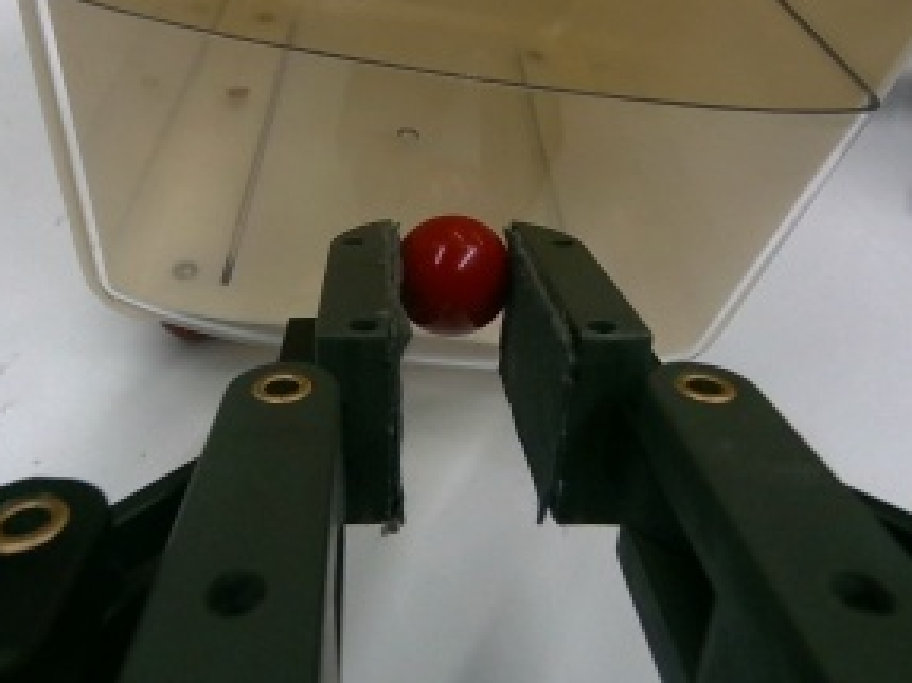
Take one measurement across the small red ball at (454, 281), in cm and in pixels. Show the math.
Real span ≈ 1.8 cm
Edges: (454, 217), (454, 335)
Span in the image = 335 − 217 = 118 px
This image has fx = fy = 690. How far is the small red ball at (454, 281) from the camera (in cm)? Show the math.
Distance from the camera = focal length × real span ÷ span in the image = 690 × 1.8 ÷ 118 = 10.5 cm
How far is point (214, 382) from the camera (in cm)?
14.8
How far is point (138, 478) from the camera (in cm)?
13.0
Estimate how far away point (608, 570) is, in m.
0.131
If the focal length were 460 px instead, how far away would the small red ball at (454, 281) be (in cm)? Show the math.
Distance from the camera = focal length × real span ÷ span in the image = 460 × 1.8 ÷ 118 = 7.0 cm
